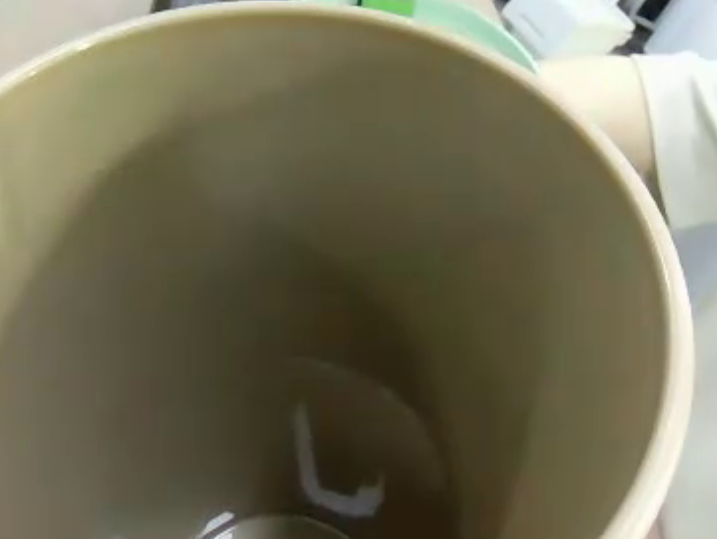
The spot at pixel (x=84, y=144) is how far from the camera in m? 0.116 m
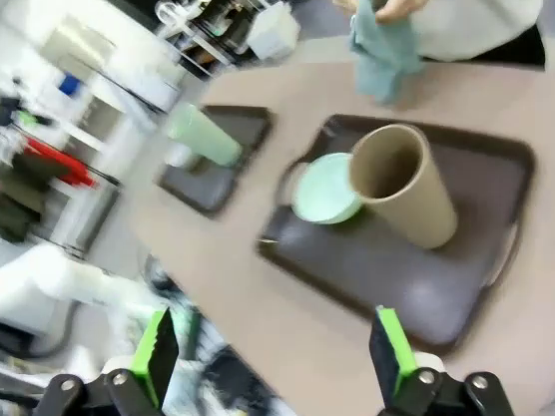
The spot at pixel (x=82, y=327) is how far from the camera in m? 3.029 m
